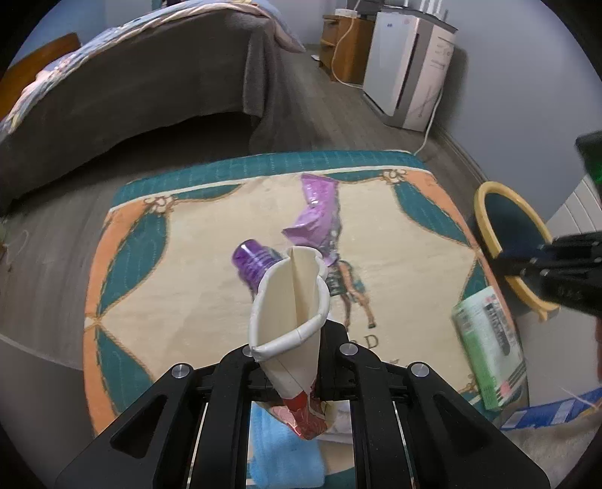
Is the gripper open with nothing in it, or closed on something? It is closed on a white paper cup-like item.
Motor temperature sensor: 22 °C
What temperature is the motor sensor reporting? 22 °C
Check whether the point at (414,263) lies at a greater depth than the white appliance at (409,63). no
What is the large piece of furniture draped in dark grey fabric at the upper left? A bed
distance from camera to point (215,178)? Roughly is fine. 11 inches
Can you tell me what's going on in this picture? A black gripper holds a white paper cup-like item above a table with a cream, teal and orange cloth, in a room with a bed in the background.
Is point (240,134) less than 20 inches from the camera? no
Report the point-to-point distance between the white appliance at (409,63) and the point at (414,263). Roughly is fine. 36 inches
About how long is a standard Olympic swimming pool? An Olympic swimming pool is 50 metres long.
